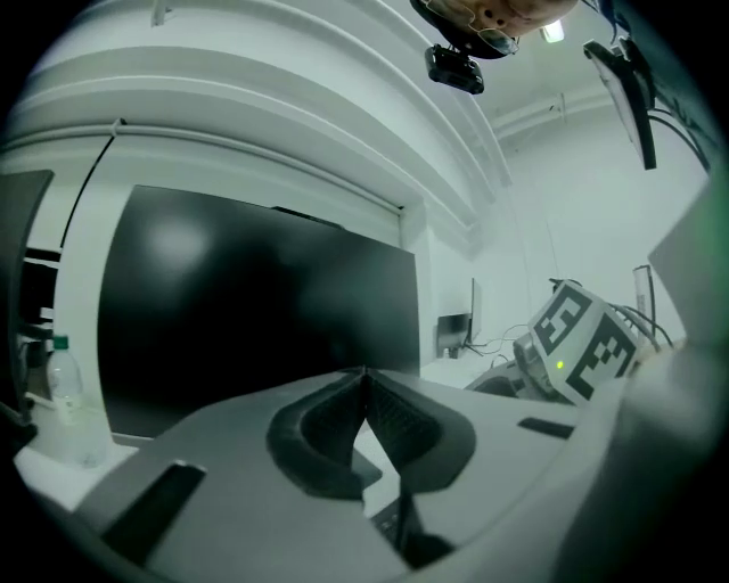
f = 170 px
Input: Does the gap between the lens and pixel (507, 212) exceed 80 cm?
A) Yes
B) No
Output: A) Yes
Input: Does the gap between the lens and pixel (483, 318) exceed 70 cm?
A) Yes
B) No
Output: A) Yes
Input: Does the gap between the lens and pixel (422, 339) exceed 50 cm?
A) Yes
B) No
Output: A) Yes
